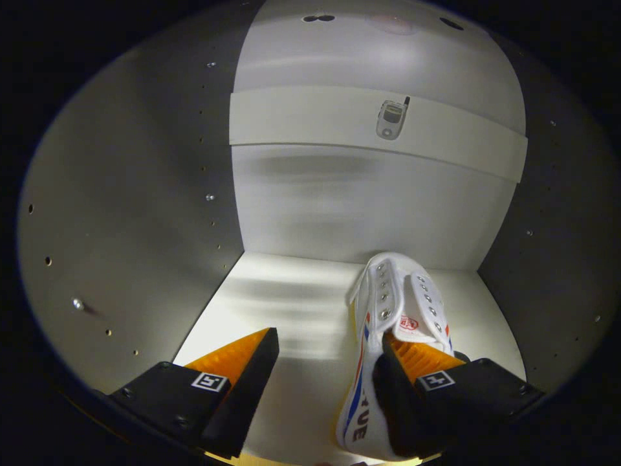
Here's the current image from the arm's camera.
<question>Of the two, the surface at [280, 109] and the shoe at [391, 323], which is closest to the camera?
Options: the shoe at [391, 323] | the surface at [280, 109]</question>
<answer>the shoe at [391, 323]</answer>
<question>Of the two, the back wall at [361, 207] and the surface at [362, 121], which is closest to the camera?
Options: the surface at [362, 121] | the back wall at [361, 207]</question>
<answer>the surface at [362, 121]</answer>
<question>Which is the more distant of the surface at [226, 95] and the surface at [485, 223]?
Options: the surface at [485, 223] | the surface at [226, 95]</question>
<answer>the surface at [485, 223]</answer>
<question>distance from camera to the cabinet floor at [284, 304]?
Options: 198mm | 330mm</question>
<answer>198mm</answer>
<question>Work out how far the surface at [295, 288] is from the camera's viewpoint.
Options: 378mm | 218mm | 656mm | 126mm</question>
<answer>218mm</answer>
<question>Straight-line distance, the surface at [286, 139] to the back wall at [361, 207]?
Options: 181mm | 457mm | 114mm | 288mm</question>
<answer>114mm</answer>
